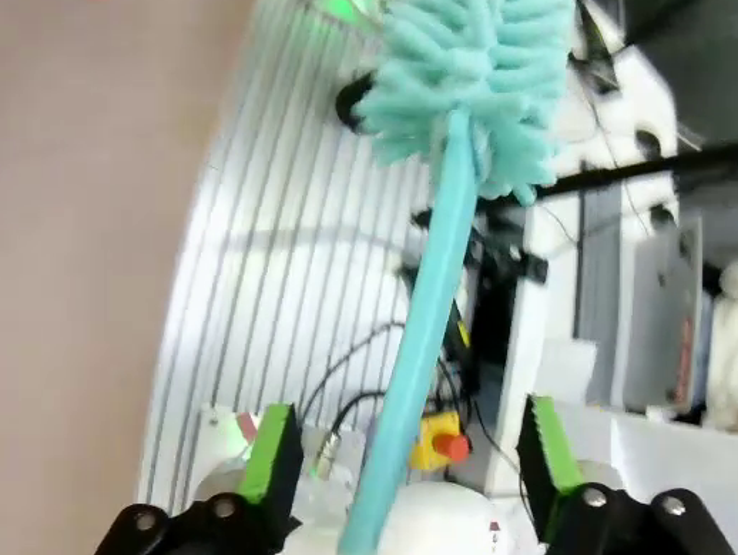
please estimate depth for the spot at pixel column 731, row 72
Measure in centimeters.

220.3 cm

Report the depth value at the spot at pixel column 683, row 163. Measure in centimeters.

36.6 cm

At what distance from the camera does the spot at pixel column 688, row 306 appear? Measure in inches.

30.9 in

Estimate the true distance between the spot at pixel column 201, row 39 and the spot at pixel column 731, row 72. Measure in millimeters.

2925 mm

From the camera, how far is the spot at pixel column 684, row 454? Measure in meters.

0.451 m

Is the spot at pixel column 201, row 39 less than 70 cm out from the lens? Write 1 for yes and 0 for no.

1

